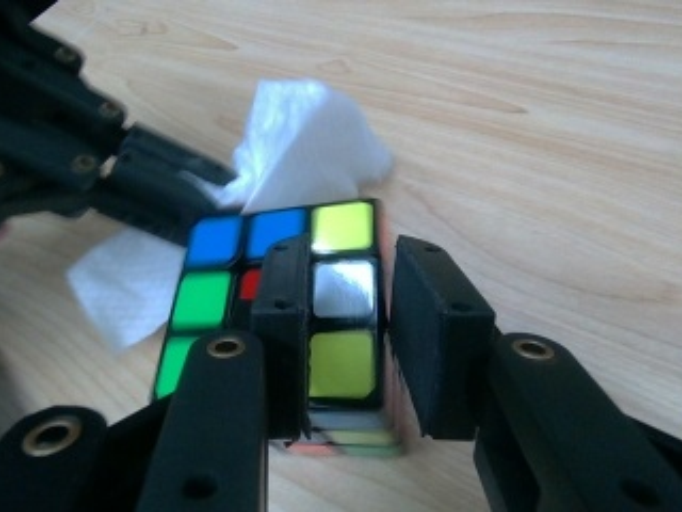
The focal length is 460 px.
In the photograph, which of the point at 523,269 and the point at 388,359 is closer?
the point at 388,359

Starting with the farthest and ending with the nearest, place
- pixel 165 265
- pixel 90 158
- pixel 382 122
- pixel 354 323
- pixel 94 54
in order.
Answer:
pixel 94 54 → pixel 382 122 → pixel 165 265 → pixel 90 158 → pixel 354 323

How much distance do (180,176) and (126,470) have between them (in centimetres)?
9.4

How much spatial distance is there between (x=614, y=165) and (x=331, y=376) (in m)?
0.152

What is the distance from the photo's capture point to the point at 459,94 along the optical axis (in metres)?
0.219

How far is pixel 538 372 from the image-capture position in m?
0.067

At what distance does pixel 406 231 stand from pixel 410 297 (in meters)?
0.099

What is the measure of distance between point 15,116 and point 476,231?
156 mm

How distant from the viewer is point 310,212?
11.0cm

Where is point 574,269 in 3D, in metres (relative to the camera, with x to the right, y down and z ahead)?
(0.078, 0.005, 0.162)

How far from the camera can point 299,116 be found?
0.472 ft

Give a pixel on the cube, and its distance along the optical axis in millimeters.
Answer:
[220,299], 98 millimeters

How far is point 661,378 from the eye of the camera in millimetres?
139

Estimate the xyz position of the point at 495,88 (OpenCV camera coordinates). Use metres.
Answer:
(0.070, -0.076, 0.216)

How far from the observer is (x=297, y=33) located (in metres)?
0.277

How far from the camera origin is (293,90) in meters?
0.146

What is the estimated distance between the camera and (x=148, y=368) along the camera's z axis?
17.5 cm

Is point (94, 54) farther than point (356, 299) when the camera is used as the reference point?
Yes

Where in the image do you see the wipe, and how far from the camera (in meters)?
[310, 133], 0.146 meters
